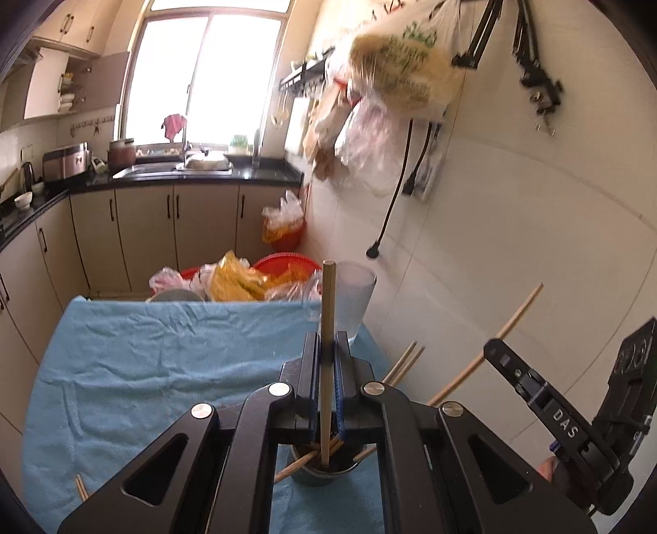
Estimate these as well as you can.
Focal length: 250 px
distance from camera to the surface at 454,88 (meters)	0.354
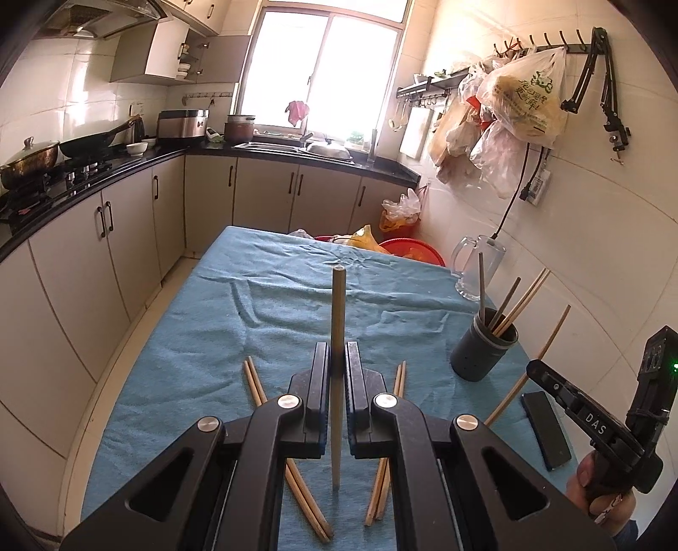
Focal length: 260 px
distance from camera to the surface at 273,261 (meters)	0.525
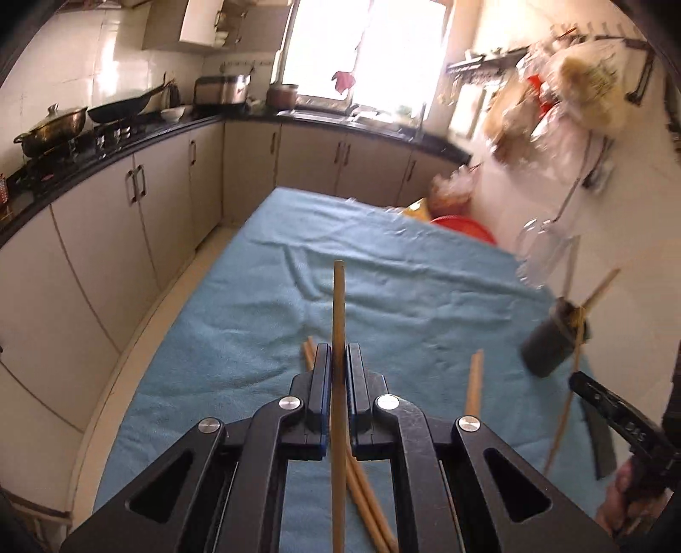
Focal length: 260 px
distance from camera to the surface at 447,405 (meters)	0.244
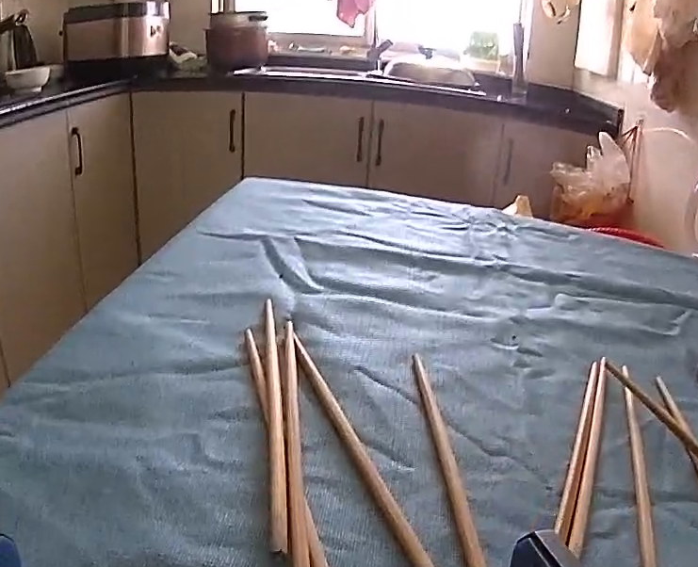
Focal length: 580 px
distance from camera to the surface at 42,315 (meters)	1.290
